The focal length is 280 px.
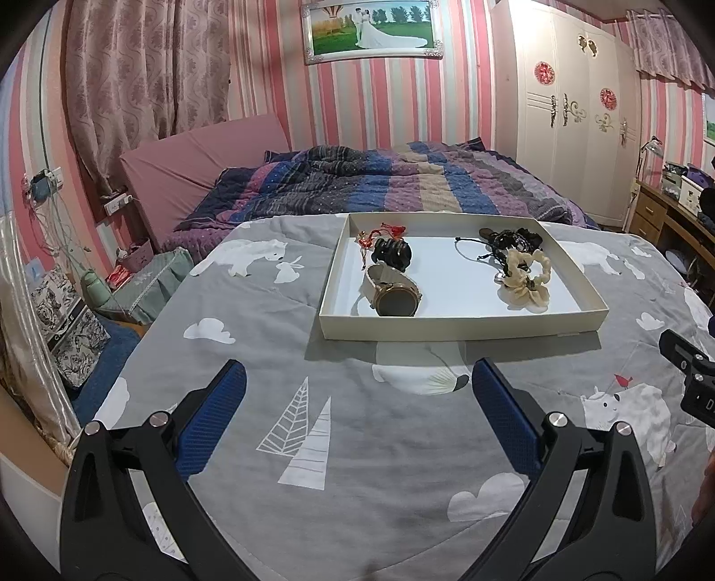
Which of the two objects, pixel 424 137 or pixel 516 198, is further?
pixel 424 137

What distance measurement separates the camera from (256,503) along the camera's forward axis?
0.468ft

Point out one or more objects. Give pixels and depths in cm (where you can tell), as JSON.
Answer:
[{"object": "cream scrunchie", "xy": [527, 277], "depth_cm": 29.6}, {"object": "shallow white tray", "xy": [460, 326], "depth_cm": 24.3}, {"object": "pink headboard", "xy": [201, 166], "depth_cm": 144.5}, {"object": "red trinket", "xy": [384, 233]}, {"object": "striped blanket", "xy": [380, 188], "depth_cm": 130.5}, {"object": "gold-faced watch", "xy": [396, 300], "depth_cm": 26.8}]

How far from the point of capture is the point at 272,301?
1.070 feet

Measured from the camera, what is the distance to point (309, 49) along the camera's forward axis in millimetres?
1984

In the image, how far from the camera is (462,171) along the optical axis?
4.943 feet

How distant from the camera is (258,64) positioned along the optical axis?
2.022 m

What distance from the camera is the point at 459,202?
108.7 centimetres

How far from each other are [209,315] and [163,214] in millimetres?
1282

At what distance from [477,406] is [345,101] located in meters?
2.895

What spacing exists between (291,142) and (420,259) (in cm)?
285.2

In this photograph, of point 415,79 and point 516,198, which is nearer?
point 516,198

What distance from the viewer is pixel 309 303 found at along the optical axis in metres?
0.318

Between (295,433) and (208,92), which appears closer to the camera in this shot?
(295,433)

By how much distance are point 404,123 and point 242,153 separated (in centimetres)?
158.6

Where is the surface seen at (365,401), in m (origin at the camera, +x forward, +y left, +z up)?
(0.215, -0.007, -0.096)

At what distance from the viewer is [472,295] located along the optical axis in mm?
309

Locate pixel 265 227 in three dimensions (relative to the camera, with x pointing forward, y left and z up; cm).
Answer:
(50.4, 17.6, 11.1)
